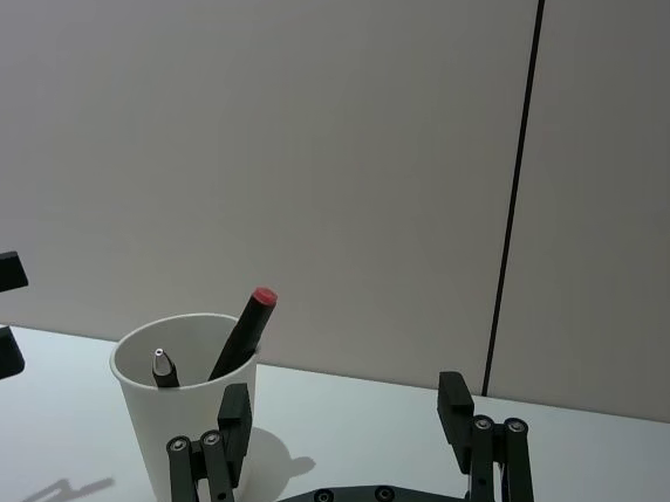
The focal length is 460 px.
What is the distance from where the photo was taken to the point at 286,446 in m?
0.357

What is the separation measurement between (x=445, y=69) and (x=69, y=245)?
397 mm

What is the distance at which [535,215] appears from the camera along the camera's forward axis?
355 millimetres

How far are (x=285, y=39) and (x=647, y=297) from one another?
13.57 inches

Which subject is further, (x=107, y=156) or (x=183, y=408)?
(x=107, y=156)

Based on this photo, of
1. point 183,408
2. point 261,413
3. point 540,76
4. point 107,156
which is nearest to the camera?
point 183,408

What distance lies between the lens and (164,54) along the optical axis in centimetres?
38.2

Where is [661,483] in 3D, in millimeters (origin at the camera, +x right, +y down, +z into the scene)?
(236, 169, 330)

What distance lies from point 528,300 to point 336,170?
19.0cm

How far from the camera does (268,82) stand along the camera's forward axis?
0.370m

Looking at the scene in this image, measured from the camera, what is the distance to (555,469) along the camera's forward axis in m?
0.339

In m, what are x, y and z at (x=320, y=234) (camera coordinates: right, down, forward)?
(-0.013, -0.014, 0.402)

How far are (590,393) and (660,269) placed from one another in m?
0.120

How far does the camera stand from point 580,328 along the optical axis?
0.375 m

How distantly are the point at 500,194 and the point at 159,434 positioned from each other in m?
0.287

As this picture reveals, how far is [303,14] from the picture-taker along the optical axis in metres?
0.348

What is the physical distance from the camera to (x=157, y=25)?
0.375 meters

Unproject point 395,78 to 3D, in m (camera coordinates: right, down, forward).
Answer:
(0.045, -0.129, 0.347)

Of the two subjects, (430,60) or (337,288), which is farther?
(337,288)

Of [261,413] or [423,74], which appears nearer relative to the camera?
[423,74]

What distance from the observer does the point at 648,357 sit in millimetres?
369

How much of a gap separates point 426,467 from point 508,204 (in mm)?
209

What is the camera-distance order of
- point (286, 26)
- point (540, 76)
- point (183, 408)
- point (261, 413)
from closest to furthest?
point (183, 408) → point (540, 76) → point (286, 26) → point (261, 413)
